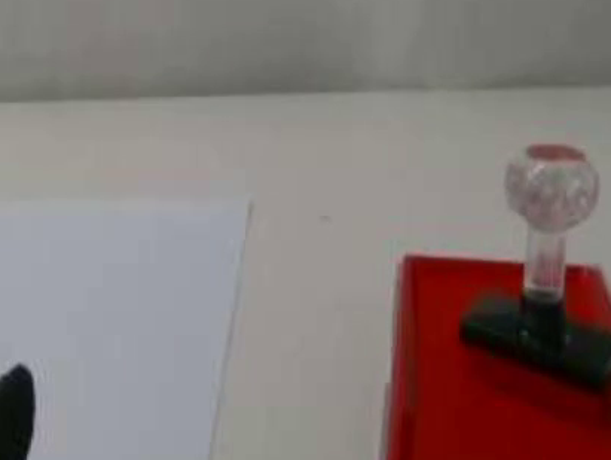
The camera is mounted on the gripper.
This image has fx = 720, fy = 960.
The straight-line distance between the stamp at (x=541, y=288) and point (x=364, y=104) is 37.8 cm.
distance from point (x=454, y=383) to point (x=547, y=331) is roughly 3.7 cm
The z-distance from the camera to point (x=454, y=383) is 26.5 cm.
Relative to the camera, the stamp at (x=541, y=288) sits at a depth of 26.7 cm.
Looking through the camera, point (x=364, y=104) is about 63.1 cm away.
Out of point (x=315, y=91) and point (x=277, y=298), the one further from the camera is point (x=315, y=91).
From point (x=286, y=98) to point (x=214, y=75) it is 7.0 cm.
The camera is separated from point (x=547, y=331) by 26.6 cm.
